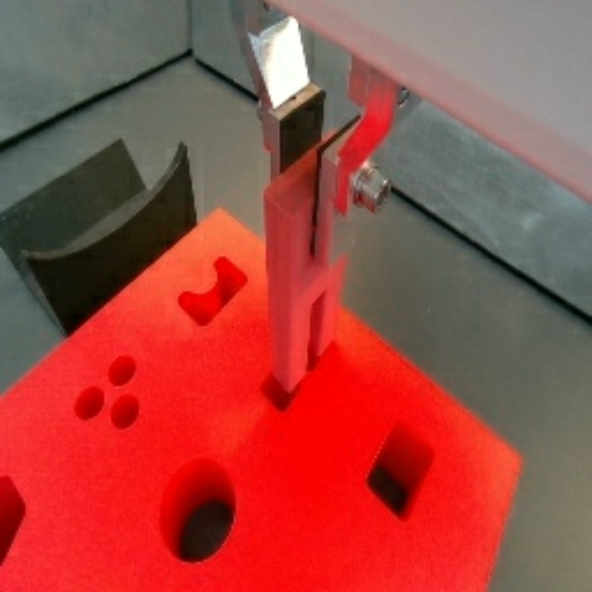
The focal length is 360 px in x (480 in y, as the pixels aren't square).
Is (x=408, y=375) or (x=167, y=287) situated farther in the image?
(x=167, y=287)

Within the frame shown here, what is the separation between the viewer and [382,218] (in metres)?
0.35

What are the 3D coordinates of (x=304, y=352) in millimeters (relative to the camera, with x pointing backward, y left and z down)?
(-183, -8, 20)

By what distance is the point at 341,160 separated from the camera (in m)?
0.10

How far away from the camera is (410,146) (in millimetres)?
362

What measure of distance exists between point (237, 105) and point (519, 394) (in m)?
0.36

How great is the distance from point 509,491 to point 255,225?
23.9cm

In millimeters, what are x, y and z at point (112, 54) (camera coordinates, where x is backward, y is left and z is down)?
(-423, 209, -216)

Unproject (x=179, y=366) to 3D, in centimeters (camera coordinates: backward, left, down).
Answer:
(-20.4, 6.2, 2.9)

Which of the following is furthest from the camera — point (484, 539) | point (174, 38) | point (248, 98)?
point (174, 38)

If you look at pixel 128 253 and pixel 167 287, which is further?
pixel 128 253

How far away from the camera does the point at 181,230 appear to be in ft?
0.96

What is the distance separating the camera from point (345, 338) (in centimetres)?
21.9

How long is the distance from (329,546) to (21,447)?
154mm

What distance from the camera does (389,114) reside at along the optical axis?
0.09 meters

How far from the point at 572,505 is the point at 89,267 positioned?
1.093ft

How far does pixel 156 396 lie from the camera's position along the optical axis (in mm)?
194

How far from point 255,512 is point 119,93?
1.385ft

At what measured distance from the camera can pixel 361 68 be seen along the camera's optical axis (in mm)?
91

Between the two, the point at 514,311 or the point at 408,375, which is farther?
the point at 514,311

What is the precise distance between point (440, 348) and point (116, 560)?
0.23m

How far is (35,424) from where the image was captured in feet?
0.60

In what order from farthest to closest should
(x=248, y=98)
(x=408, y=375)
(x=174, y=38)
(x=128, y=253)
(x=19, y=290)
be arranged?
(x=174, y=38)
(x=248, y=98)
(x=19, y=290)
(x=128, y=253)
(x=408, y=375)
